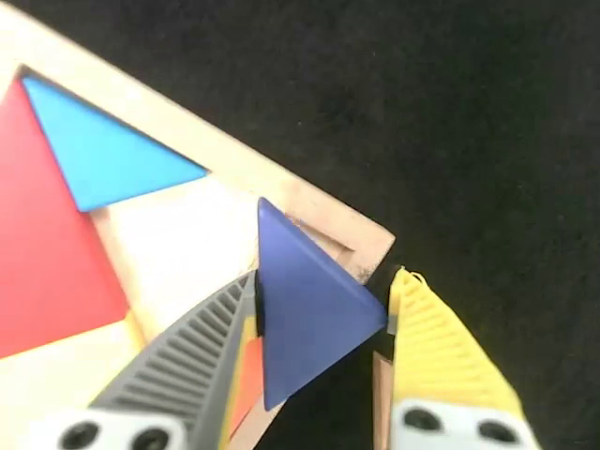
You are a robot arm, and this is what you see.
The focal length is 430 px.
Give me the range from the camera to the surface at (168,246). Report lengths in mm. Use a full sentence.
The surface at (168,246) lies at roughly 133 mm from the camera.
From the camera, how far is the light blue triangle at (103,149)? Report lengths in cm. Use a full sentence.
The light blue triangle at (103,149) has a depth from the camera of 11.9 cm.
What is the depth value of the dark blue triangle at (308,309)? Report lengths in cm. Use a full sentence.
The z-distance from the camera to the dark blue triangle at (308,309) is 12.0 cm.
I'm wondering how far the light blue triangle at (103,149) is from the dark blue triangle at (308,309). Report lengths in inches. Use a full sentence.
Measured in 3D, the distance from the dark blue triangle at (308,309) to the light blue triangle at (103,149) is 2.9 in.
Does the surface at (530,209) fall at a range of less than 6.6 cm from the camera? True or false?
false
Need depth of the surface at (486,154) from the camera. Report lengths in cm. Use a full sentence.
Relative to the camera, the surface at (486,154) sits at a depth of 15.1 cm.
